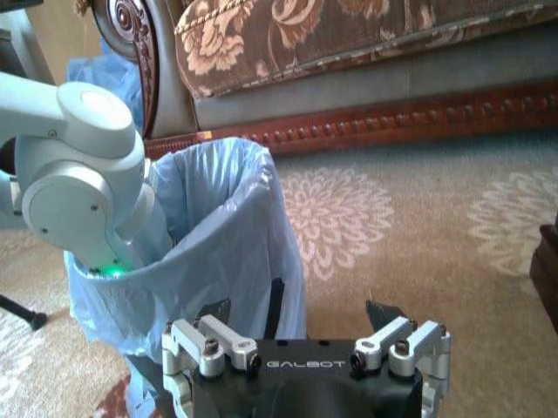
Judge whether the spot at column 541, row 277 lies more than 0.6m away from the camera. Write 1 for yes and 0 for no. 0
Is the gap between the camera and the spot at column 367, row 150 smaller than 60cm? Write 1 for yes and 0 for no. 0
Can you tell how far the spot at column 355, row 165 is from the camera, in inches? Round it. 36in
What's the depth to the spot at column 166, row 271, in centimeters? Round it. 24cm
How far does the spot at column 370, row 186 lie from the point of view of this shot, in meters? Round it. 0.80m
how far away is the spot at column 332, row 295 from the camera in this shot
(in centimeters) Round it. 54cm
